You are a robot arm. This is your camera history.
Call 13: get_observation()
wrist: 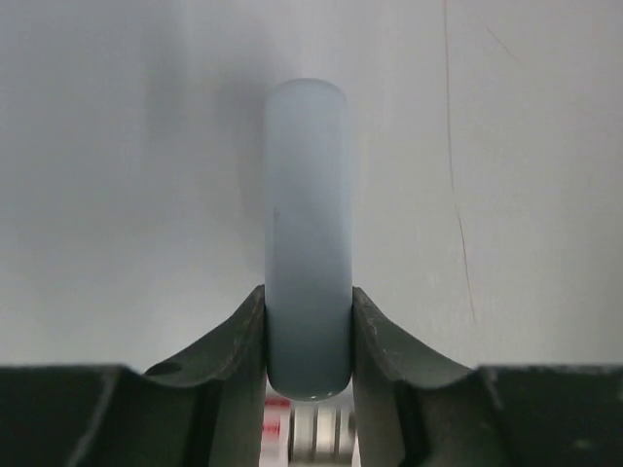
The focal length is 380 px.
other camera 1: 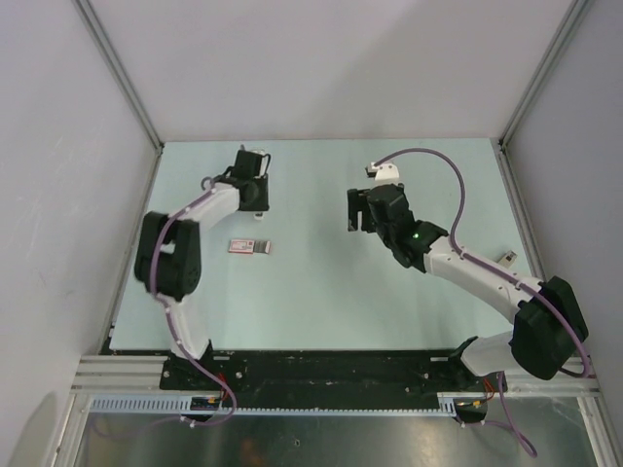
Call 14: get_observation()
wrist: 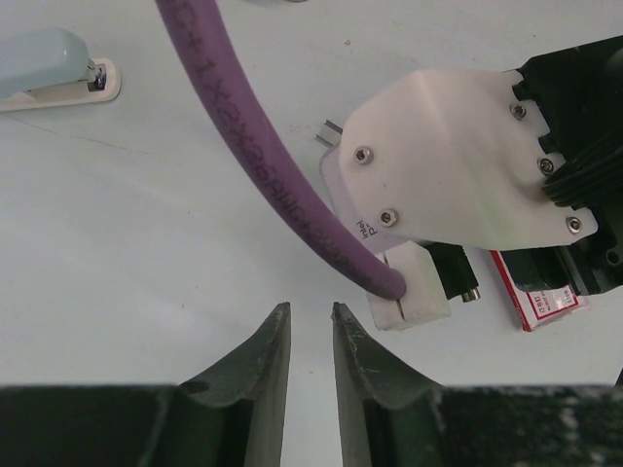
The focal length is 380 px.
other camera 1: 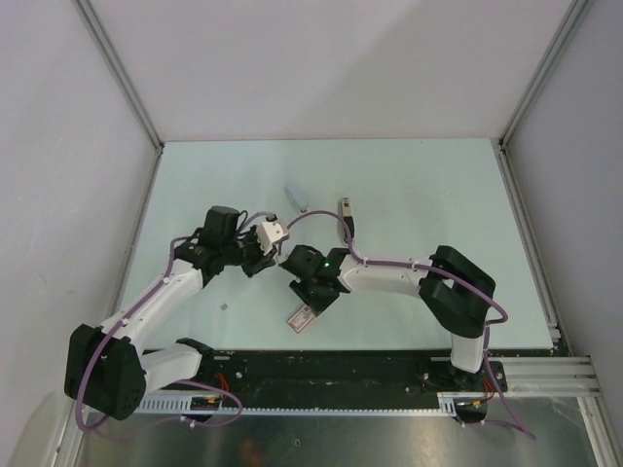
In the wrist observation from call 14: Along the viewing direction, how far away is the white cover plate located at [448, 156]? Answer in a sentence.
The camera sees the white cover plate located at [448, 156] at a depth of 0.103 m.
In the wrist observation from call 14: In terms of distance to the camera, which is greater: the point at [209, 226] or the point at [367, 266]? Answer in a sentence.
When the point at [209, 226] and the point at [367, 266] are compared by camera distance, the farther is the point at [209, 226].
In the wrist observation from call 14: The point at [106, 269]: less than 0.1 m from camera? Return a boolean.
False
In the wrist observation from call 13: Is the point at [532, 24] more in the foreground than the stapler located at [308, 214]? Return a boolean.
False
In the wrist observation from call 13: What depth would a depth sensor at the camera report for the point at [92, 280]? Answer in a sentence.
The point at [92, 280] has a depth from the camera of 0.194 m.
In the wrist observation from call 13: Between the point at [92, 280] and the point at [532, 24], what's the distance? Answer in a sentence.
Measured point to point, the point at [92, 280] and the point at [532, 24] are 0.254 m apart.
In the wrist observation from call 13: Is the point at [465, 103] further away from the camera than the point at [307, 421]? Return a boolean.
False
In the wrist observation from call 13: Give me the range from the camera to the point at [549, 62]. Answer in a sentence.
The camera is separated from the point at [549, 62] by 0.176 m.
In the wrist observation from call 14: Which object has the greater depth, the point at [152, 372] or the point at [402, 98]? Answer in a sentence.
Between the point at [152, 372] and the point at [402, 98], the one lying at greater depth is the point at [152, 372].
